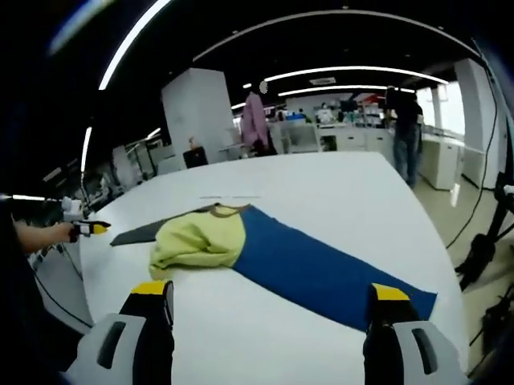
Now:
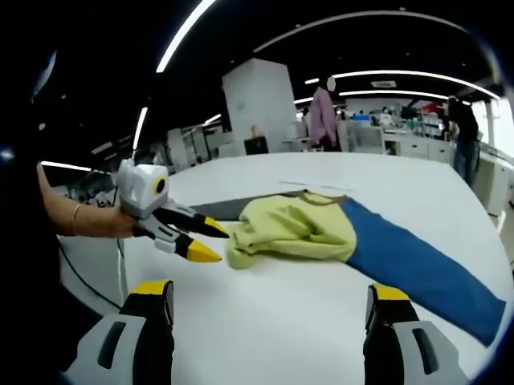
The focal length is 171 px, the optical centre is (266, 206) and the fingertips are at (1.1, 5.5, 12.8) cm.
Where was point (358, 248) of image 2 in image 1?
[243, 254]
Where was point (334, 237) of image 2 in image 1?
[220, 247]
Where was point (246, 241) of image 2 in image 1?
[156, 259]
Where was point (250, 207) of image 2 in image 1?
[162, 229]
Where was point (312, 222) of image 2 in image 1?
[205, 236]
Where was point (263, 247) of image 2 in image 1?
[172, 261]
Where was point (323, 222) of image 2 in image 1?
[214, 235]
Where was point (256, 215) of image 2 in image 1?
[162, 236]
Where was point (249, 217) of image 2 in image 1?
[159, 239]
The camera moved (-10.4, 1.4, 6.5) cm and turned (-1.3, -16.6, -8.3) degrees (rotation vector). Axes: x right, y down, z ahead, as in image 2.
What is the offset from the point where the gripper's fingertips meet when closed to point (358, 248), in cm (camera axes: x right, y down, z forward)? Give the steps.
In image 1: (243, 254)
Lens distortion: too large to triangulate
Depth ≈ 22.9 cm
Right of the camera ≈ 14.0 cm
Down from the camera ≈ 6.3 cm
From the fingertips = (right, down, depth) − fingertips = (14.0, 6.3, 22.9) − (1.1, 5.5, 12.8) = (12.9, 0.8, 10.1) cm
Between the fingers? no
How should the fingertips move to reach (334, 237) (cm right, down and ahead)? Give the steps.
In image 1: (220, 247)
Lens distortion: too large to triangulate
Depth ≈ 23.8 cm
Right of the camera ≈ 10.1 cm
Down from the camera ≈ 4.6 cm
From the fingertips = (right, down, depth) − fingertips = (10.1, 4.6, 23.8) − (1.1, 5.5, 12.8) = (9.0, -0.9, 11.0) cm
Between the fingers? no
